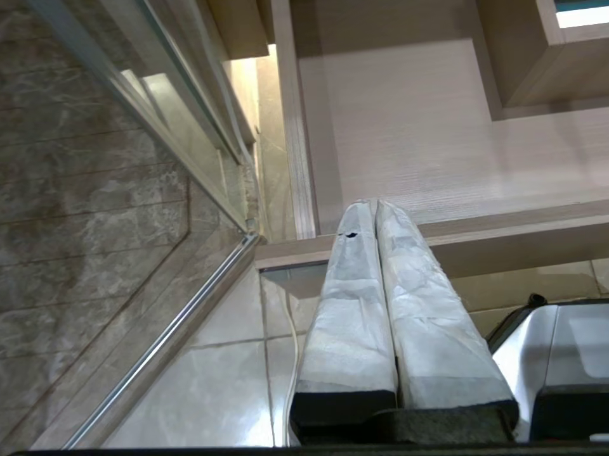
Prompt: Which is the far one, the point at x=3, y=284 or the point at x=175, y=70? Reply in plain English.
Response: Between the point at x=3, y=284 and the point at x=175, y=70, the greater distance from the camera belongs to the point at x=3, y=284.

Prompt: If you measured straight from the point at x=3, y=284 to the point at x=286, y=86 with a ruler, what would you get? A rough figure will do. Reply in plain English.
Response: The point at x=286, y=86 lies at a distance from the point at x=3, y=284 of about 64 centimetres.

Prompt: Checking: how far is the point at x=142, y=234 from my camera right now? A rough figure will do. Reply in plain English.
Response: In this image, the depth of the point at x=142, y=234 is roughly 74 centimetres.

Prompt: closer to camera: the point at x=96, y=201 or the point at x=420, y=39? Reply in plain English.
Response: Between the point at x=96, y=201 and the point at x=420, y=39, the one closer to the camera is the point at x=420, y=39.

